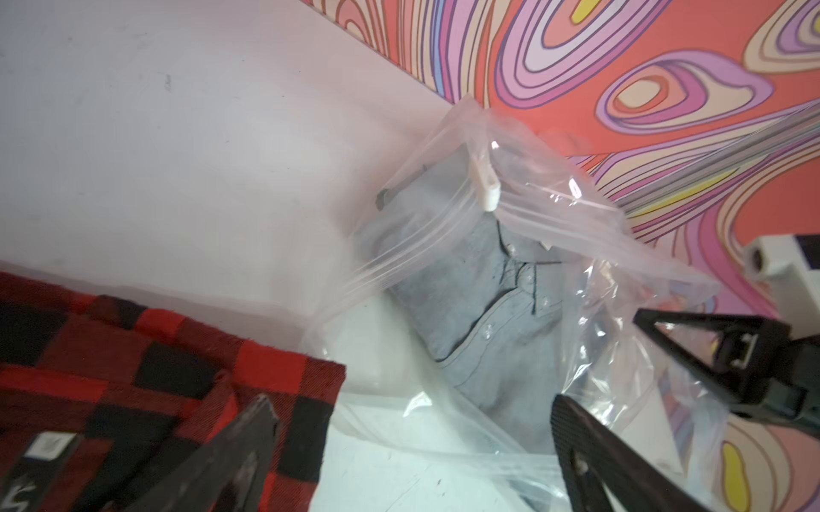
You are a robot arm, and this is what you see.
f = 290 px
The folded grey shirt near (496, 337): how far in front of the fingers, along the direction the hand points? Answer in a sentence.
Only counting the approach direction, the folded grey shirt near (496, 337) is forward of the fingertip plane by 13.0 cm.
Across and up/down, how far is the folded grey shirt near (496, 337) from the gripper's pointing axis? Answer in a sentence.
The in-plane displacement from the gripper axis to the folded grey shirt near (496, 337) amounts to 7.4 cm to the right and 8.8 cm down.
